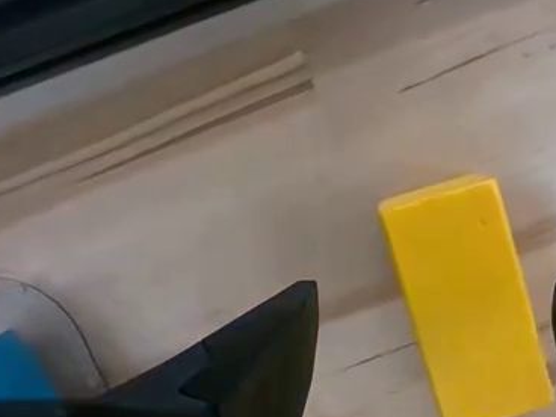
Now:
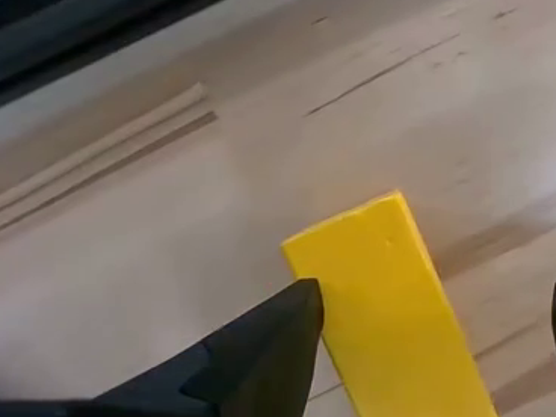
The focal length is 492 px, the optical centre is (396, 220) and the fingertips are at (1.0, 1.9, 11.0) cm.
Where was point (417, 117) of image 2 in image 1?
[504, 103]
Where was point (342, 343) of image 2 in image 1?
[420, 307]
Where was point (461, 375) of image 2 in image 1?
[523, 348]
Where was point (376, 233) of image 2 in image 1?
[471, 214]
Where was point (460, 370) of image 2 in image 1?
[522, 344]
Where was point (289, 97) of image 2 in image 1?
[385, 73]
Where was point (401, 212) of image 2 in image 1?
[494, 197]
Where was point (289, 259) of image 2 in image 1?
[385, 225]
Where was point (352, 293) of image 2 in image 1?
[439, 265]
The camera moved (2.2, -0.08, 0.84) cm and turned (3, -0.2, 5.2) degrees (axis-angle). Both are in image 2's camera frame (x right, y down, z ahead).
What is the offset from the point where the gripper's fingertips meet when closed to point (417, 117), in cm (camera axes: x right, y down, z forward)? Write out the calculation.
In image 1: (504, 103)
Lens distortion: small
Corrected for the turn = (504, 103) rotated by (-3, 0.2, -5.2) degrees = (495, 121)
Shift in x = 495 - 417 = 78 px
Pixels from centre = 495 - 396 = 99 px
Depth = (focal length * move right - pixels from centre * move ahead) / shift = (492 * 2.2 - 99 * 0.84) / 78 = (1082.4 - 83.16) / 78 = 999.24 / 78 = 12.8 cm
Right of the camera = (x - centre x) * depth / focal length = (417 - 396) * 12.8 / 492 = 0.5 cm
Down from the camera = (y - centre y) * depth / focal length = (117 - 220) * 12.8 / 492 = -2.7 cm
Offset = (right, down, depth) - fingertips = (0.5, -2.7, 12.8) - (1.0, 1.9, 11.0) = (-0.5, -4.6, 1.8) cm
Between the fingers? no
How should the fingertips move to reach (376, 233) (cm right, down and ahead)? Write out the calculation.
In image 1: (471, 214)
Lens distortion: small
Corrected for the turn = (471, 214) rotated by (-3, 0.2, -5.2) degrees = (473, 233)
Shift in x = 473 - 376 = 97 px
Pixels from centre = 473 - 396 = 77 px
Depth = (focal length * move right - pixels from centre * move ahead) / shift = (492 * 2.2 - 77 * 0.84) / 97 = (1082.4 - 64.68) / 97 = 1017.72 / 97 = 10.5 cm
Right of the camera = (x - centre x) * depth / focal length = (376 - 396) * 10.5 / 492 = -0.4 cm
Down from the camera = (y - centre y) * depth / focal length = (233 - 220) * 10.5 / 492 = 0.3 cm
Offset = (right, down, depth) - fingertips = (-0.4, 0.3, 10.5) - (1.0, 1.9, 11.0) = (-1.4, -1.6, -0.5) cm
Between the fingers? maybe
